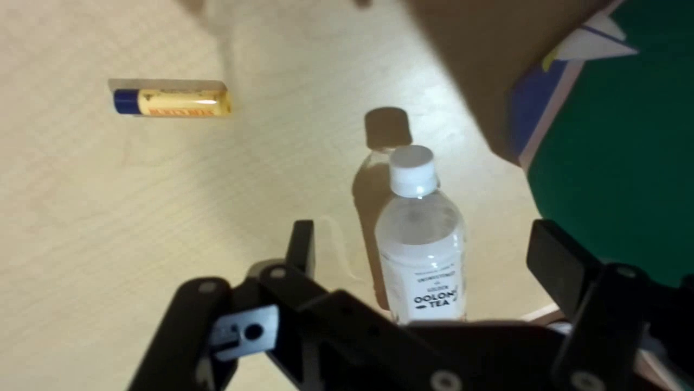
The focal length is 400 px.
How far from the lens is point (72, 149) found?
0.911 feet

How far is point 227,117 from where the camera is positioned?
276 mm

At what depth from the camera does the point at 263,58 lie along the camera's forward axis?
0.838 ft

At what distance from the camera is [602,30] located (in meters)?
0.223

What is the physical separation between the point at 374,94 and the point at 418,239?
0.104 metres

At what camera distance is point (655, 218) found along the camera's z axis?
18.0 centimetres

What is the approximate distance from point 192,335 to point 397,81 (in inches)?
8.85

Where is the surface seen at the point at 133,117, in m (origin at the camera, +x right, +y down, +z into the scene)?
(-0.146, -0.053, 0.269)

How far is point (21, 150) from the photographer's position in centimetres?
27.4

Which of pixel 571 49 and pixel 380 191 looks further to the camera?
pixel 380 191

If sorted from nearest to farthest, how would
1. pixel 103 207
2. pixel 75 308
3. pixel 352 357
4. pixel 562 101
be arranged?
1. pixel 352 357
2. pixel 562 101
3. pixel 103 207
4. pixel 75 308

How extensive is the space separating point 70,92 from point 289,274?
232 mm

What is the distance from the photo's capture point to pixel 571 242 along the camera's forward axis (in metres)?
0.138

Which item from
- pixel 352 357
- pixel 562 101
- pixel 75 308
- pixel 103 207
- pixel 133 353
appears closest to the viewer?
pixel 352 357

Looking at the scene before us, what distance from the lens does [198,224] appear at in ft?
1.068

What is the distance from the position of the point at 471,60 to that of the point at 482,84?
20 mm

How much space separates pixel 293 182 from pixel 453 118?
0.429 feet

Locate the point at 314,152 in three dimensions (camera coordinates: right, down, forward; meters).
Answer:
(-0.026, -0.033, 0.299)

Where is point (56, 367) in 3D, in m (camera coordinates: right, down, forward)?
(-0.304, 0.177, 0.413)

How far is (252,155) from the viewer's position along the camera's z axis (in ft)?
0.967

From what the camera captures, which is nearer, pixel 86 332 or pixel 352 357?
pixel 352 357

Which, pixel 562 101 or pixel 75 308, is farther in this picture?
pixel 75 308

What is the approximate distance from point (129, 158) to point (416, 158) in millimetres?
203
